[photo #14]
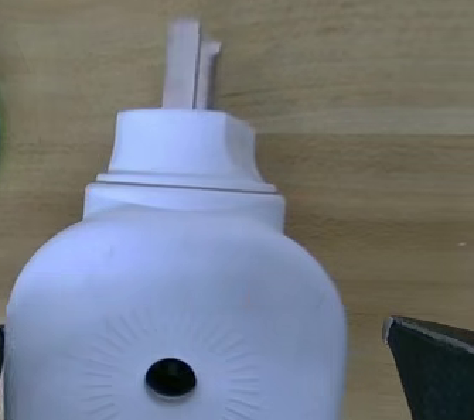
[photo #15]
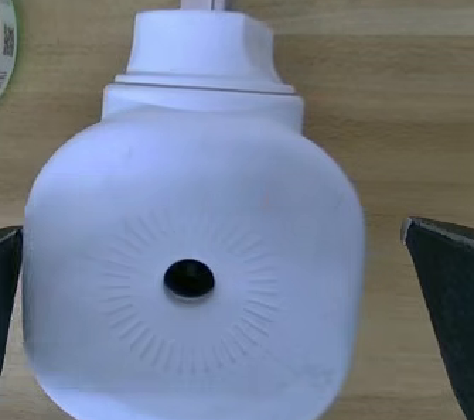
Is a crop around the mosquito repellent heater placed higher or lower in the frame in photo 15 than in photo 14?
higher
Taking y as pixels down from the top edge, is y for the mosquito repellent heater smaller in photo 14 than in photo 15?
no
